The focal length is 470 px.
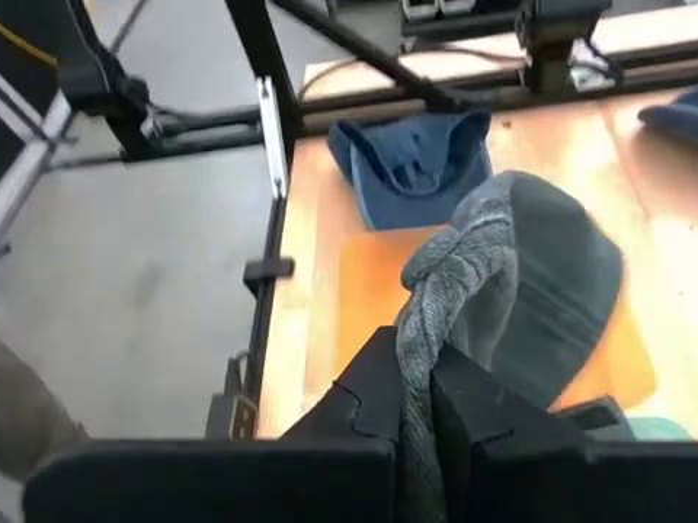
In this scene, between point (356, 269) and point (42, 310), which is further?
point (42, 310)

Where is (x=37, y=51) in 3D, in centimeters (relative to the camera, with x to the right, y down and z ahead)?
(-177.4, -119.6, 265.6)

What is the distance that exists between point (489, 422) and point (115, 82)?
73.8 cm

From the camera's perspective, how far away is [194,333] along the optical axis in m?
1.617

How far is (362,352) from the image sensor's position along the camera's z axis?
0.287 feet

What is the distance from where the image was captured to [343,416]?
64 millimetres

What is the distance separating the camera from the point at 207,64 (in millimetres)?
2759

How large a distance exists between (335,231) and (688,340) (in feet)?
1.270

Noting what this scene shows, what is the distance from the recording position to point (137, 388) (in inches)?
60.55

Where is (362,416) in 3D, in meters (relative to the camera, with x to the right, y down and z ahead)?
(0.002, 0.021, 0.064)

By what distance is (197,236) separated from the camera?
189.4 centimetres

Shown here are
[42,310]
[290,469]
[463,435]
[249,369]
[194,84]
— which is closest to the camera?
[290,469]

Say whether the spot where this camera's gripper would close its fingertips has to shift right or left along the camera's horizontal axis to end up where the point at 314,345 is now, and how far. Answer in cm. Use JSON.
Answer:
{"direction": "left", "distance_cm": 4.8}

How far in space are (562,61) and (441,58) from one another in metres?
0.207

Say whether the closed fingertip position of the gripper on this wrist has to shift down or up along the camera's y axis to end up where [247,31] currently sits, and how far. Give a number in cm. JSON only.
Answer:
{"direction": "up", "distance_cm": 30.0}

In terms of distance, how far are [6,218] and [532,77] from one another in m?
2.453

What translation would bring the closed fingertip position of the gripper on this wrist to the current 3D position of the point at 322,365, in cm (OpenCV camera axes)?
(-3.9, 8.9, 37.7)

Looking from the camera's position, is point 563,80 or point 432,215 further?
point 563,80

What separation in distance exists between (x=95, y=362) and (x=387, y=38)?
6.674ft

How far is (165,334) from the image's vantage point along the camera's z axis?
163.9cm

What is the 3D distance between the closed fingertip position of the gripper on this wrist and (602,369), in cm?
39.0

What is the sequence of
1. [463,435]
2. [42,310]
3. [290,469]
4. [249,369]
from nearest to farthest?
[290,469]
[463,435]
[249,369]
[42,310]

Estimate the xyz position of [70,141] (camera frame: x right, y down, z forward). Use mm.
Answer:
(-1538, -663, 2582)

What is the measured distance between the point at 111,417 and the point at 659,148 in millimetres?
1606

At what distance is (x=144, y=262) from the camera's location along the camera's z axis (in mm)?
1871

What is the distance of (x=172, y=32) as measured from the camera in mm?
3093

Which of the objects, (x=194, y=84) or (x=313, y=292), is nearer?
(x=313, y=292)
